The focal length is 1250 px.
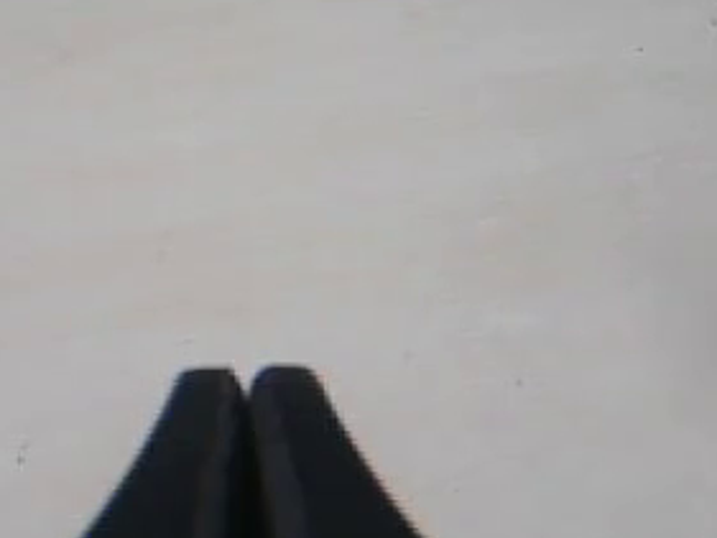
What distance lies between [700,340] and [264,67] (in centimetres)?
19.8

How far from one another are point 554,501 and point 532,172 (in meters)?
0.133

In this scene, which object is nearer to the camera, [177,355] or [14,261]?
[177,355]

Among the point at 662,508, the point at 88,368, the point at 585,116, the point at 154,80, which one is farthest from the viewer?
the point at 154,80

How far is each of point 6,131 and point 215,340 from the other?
0.142 metres

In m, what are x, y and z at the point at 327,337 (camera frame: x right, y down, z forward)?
(-0.009, 0.020, 0.366)

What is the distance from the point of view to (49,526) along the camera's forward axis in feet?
1.046

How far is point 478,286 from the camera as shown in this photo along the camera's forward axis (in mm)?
379

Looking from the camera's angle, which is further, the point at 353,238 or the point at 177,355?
the point at 353,238

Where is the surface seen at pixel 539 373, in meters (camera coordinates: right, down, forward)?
(0.049, 0.028, 0.353)

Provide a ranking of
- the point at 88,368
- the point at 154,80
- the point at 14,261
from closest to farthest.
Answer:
1. the point at 88,368
2. the point at 14,261
3. the point at 154,80

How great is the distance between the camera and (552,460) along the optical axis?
33.1 cm

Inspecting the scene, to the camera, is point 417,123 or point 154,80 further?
point 154,80

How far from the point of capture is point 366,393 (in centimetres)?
34.9

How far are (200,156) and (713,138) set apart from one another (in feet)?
0.564

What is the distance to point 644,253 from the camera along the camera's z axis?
389mm

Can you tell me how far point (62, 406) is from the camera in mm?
349

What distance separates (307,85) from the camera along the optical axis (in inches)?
18.36

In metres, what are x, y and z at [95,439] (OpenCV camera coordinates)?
(-0.071, 0.046, 0.340)

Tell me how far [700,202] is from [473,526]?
144 millimetres

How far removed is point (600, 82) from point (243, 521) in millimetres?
387

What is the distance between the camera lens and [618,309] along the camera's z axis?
1.218 ft

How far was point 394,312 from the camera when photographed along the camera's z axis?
372 millimetres
